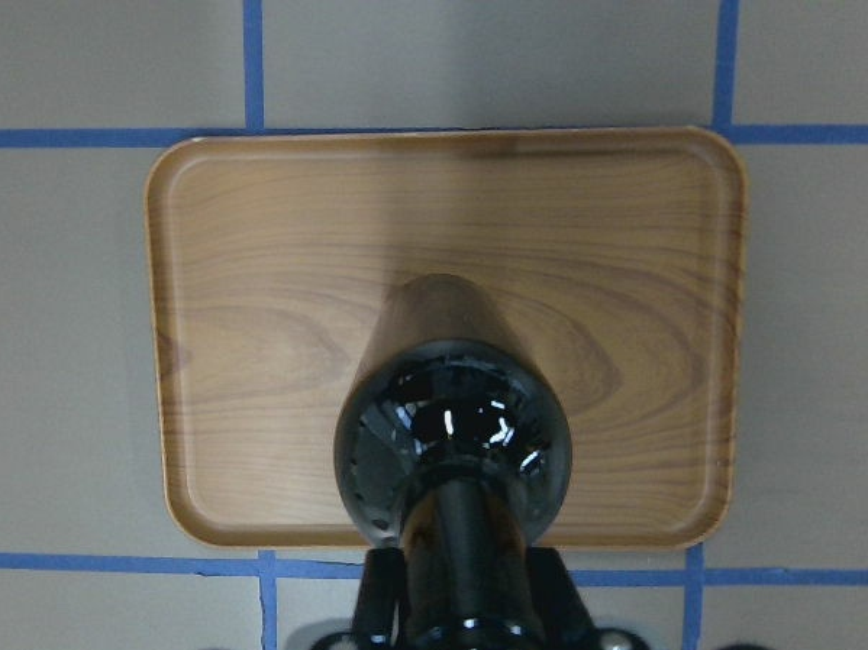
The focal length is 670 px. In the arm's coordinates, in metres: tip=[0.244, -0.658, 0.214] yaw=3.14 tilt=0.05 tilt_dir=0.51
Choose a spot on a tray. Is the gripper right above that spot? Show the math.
Tray: pixel (602, 235)
Where the gripper would land: (449, 404)
Gap right in the image: about 0.080 m
Gap up in the image: about 0.090 m
Image right, in the arm's axes = (cos(yaw), sin(yaw)) = (cos(3.14), sin(3.14)) = (-1.000, 0.002)
Image up, in the arm's axes = (-sin(yaw), cos(yaw)) = (-0.002, -1.000)
Move = gap right * image right + gap up * image up = 0.080 * (-1.000, 0.002) + 0.090 * (-0.002, -1.000) = (-0.080, -0.090) m
Target = tip + move = (0.244, -0.658) + (-0.080, -0.090) = (0.164, -0.748) m
Length of the move = sqrt((-0.080)^2 + (-0.090)^2) = 0.120 m
Lined up (within 0.02 m)? 0.120 >= 0.02, so no
